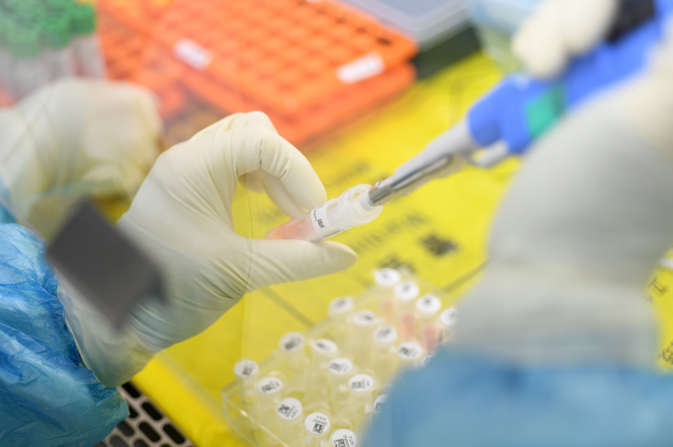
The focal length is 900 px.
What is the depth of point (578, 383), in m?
0.278
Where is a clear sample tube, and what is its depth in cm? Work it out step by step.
Position in the image: (330, 217)
Edge pixels: (269, 239), (382, 206)
Span in pixels = sqrt((382 - 269)**2 + (239 - 206)**2) = 118 px
Physical span ~ 4.5 cm
Depth = focal length * physical span / span in pixels = 900 * 4.5 / 118 = 34.3 cm
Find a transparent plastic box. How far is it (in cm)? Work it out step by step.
Position in the image: (330, 331)
Edge pixels: (233, 428), (441, 291)
Span in pixels = sqrt((441 - 233)**2 + (428 - 291)**2) = 249 px
Physical span ~ 11.8 cm
Depth = focal length * physical span / span in pixels = 900 * 11.8 / 249 = 42.7 cm
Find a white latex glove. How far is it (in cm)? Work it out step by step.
Position in the image: (206, 241)
Edge pixels: (95, 374), (289, 144)
Span in pixels = sqrt((289 - 95)**2 + (374 - 144)**2) = 301 px
Physical span ~ 11.7 cm
Depth = focal length * physical span / span in pixels = 900 * 11.7 / 301 = 35.0 cm
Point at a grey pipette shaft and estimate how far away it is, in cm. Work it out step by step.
Position in the image: (428, 164)
Edge pixels: (371, 202), (471, 137)
Span in pixels = sqrt((471 - 371)**2 + (202 - 137)**2) = 119 px
Physical span ~ 4.3 cm
Depth = focal length * physical span / span in pixels = 900 * 4.3 / 119 = 32.5 cm
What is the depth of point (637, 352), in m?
0.280
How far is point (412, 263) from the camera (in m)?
0.525
